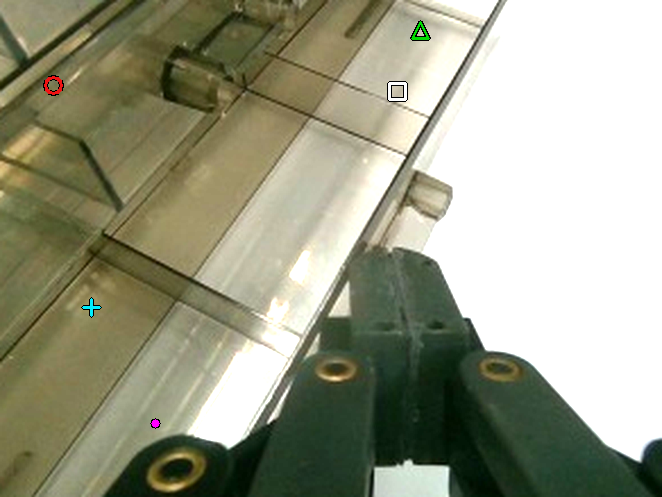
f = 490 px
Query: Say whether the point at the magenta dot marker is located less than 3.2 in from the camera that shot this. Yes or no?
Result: no
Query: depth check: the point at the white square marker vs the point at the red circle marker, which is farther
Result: point at the white square marker
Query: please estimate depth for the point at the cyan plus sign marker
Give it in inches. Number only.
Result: 5
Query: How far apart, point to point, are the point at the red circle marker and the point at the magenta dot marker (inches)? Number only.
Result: 3
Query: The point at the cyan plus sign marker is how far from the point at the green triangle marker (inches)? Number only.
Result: 6
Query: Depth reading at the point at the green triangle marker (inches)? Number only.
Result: 7
